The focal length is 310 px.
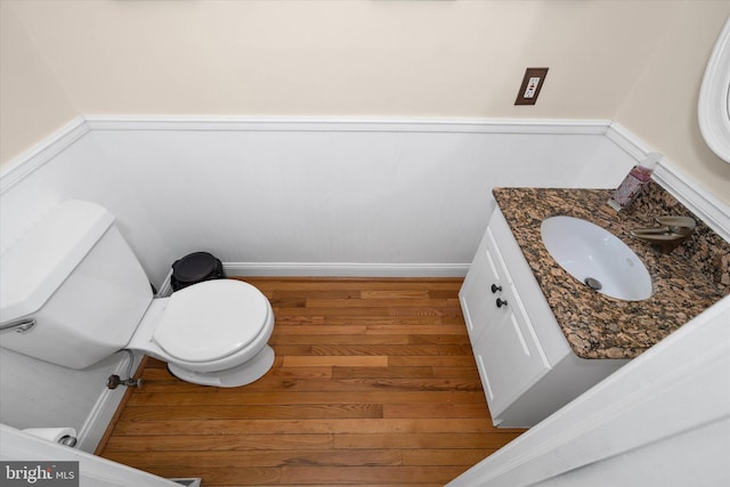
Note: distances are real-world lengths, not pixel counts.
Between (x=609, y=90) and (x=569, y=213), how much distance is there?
55cm

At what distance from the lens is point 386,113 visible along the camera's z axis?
1260 mm

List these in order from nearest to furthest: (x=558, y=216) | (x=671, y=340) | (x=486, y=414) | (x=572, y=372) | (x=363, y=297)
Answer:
(x=671, y=340) → (x=572, y=372) → (x=558, y=216) → (x=486, y=414) → (x=363, y=297)

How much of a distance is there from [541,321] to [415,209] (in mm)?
807

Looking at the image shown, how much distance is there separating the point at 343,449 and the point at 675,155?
1.62m

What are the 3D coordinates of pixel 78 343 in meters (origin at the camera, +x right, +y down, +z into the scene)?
(-0.92, 0.32, 0.99)

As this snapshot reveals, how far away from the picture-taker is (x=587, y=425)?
42 centimetres

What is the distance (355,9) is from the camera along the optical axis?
3.35ft

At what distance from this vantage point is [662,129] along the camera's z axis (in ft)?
3.54

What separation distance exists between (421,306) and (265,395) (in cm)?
92

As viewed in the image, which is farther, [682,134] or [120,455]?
[120,455]

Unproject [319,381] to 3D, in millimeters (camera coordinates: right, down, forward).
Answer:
(-212, 648, 1453)

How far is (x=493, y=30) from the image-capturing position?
1066 mm

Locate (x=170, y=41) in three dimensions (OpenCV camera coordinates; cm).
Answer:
(-68, -70, 107)

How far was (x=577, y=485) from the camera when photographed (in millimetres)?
437

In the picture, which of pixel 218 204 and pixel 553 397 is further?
pixel 218 204

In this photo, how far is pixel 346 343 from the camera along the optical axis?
5.22ft

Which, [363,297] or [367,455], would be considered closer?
[367,455]

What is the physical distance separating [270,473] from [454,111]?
1.61m

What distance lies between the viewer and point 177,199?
58.9 inches

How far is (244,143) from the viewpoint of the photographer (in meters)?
1.33

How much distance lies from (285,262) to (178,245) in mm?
575

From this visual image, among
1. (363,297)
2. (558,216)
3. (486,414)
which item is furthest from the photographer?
(363,297)
